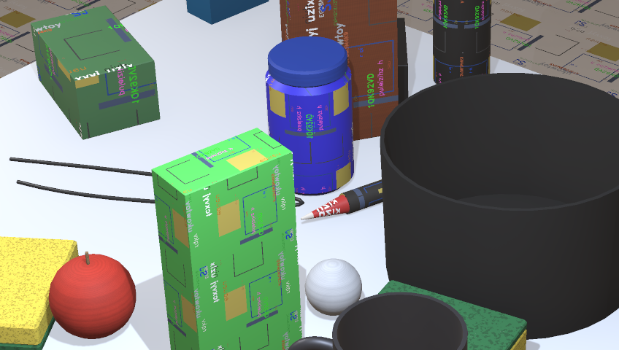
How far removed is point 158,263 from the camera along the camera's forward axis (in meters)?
1.286

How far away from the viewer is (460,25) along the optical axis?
4.784ft

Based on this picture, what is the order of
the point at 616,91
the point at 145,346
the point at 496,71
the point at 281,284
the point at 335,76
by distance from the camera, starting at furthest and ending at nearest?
the point at 616,91
the point at 496,71
the point at 335,76
the point at 145,346
the point at 281,284

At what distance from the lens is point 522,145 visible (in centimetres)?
131.9

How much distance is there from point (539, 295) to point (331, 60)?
0.275m

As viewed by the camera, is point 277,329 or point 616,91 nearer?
point 277,329

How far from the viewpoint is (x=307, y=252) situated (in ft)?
4.233

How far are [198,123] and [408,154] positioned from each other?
262 mm

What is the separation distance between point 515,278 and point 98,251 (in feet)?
1.147

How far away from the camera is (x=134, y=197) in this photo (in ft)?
4.491

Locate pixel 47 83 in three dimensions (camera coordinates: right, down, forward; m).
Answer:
(-0.245, -0.086, 1.521)

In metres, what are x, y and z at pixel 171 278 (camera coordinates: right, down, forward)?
(-0.093, 0.070, 1.096)

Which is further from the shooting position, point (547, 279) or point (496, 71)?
point (496, 71)

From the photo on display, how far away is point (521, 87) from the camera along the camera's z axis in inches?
50.88

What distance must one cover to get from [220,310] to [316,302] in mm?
125

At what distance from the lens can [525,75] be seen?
128.6cm

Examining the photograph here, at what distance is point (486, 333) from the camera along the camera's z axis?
3.734ft
